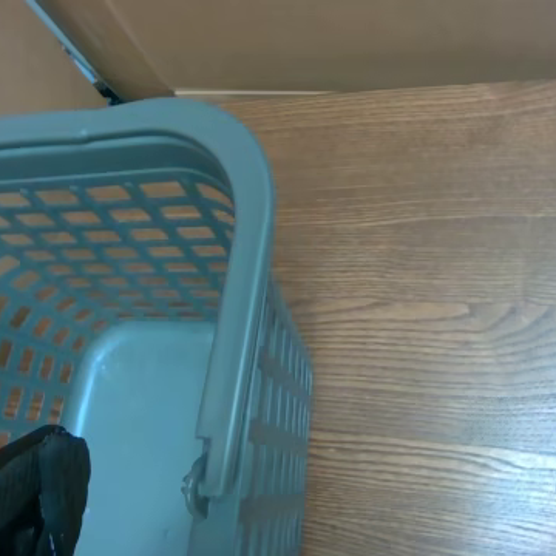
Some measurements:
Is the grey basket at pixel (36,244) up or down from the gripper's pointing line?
down
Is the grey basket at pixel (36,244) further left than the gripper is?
yes
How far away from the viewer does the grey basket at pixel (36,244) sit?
~0.358 m
